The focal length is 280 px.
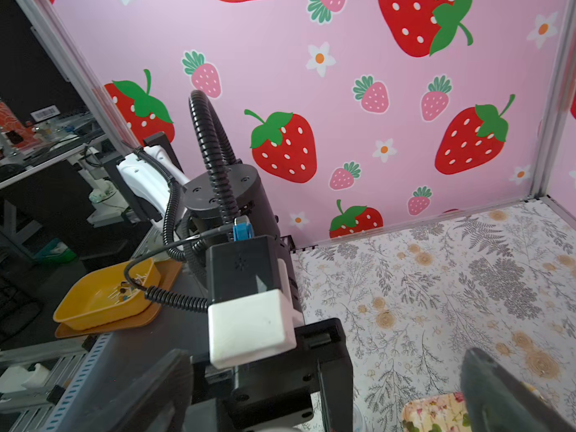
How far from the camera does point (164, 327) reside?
76.0cm

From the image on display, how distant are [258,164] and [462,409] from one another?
2.084 feet

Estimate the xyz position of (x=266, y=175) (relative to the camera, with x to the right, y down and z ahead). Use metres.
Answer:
(-0.053, -0.103, 0.762)

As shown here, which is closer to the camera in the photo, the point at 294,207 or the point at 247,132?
the point at 247,132

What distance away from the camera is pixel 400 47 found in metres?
0.560

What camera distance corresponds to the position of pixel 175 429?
0.309 feet

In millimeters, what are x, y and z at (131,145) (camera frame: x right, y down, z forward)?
(-376, -161, 733)

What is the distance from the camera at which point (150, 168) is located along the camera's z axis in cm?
39.6

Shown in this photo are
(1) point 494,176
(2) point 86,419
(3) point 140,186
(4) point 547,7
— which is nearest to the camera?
(3) point 140,186

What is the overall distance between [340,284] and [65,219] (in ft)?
4.238

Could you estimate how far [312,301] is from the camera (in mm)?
675

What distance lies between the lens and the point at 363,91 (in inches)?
24.32

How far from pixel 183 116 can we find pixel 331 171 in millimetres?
382

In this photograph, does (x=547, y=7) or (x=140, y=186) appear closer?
(x=140, y=186)

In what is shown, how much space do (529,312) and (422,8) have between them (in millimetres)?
595

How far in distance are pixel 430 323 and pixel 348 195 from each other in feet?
1.230

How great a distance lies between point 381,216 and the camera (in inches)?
31.89

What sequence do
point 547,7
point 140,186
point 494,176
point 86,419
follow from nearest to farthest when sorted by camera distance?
point 140,186
point 547,7
point 86,419
point 494,176

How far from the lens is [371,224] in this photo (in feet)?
2.722

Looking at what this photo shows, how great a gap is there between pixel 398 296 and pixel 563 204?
1.638 feet

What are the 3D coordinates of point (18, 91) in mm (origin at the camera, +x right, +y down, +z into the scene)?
(-619, -271, 726)

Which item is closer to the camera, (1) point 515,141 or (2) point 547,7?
(2) point 547,7

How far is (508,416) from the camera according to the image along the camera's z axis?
6.6cm
